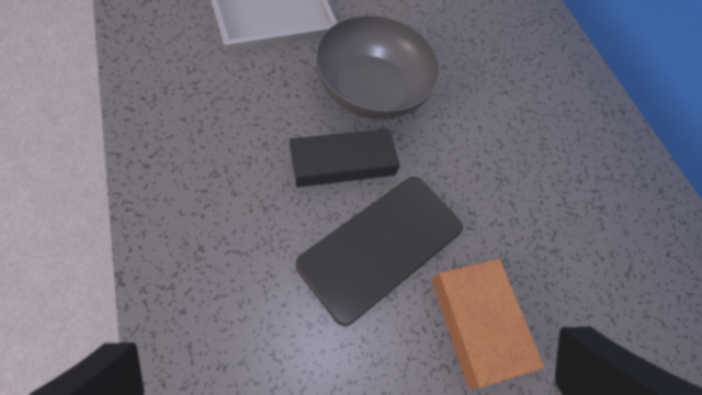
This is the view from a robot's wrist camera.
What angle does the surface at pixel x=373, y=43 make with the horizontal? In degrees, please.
38°
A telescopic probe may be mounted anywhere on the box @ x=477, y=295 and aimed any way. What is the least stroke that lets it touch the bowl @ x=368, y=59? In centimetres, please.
16.6 cm
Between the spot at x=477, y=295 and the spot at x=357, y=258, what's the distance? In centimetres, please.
11.0 cm
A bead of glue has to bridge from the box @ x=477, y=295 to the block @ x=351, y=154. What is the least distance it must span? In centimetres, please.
11.2 cm
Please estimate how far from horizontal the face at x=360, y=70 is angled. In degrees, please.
0°
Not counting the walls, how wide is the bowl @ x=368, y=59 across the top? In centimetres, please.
13.3 cm
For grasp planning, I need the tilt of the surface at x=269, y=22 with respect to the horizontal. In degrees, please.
0°
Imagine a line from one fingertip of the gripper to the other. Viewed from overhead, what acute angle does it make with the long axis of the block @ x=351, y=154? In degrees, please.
10°
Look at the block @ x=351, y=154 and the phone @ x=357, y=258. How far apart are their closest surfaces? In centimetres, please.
1.1 cm
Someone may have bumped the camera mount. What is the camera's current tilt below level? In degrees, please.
63°
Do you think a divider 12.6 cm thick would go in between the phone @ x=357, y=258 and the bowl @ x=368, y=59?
no
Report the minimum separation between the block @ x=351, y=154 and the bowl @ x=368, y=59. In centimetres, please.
1.2 cm
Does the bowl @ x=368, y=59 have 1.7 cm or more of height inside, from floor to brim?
yes
